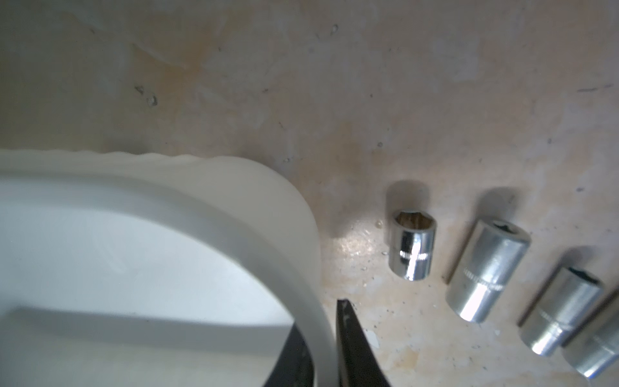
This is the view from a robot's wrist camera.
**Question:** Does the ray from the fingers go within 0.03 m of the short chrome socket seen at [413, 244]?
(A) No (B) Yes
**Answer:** A

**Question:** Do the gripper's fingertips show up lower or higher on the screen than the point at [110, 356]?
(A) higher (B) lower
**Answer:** A

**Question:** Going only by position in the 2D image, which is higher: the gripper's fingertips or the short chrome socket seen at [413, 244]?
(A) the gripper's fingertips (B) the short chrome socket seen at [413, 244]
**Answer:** B

